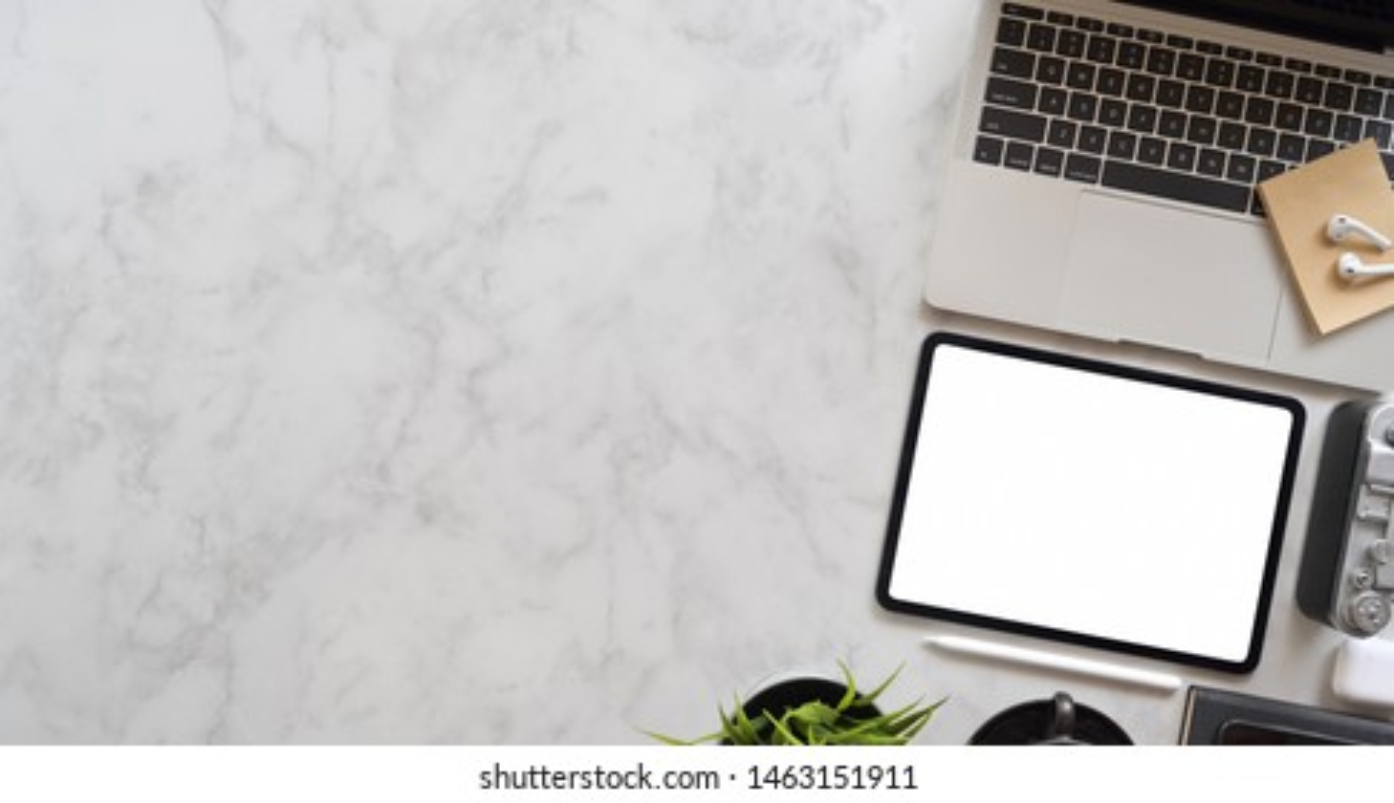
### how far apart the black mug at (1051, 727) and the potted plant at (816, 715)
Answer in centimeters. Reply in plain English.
The real-world distance between the black mug at (1051, 727) and the potted plant at (816, 715) is approximately 18 centimeters.

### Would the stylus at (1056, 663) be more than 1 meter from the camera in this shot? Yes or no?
Yes

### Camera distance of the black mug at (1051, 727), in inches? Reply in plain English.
The distance between the lens and the black mug at (1051, 727) is 57 inches.

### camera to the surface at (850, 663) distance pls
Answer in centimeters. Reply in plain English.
The estimated depth of the surface at (850, 663) from the camera is 151 centimeters.

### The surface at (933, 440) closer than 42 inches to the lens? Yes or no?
No

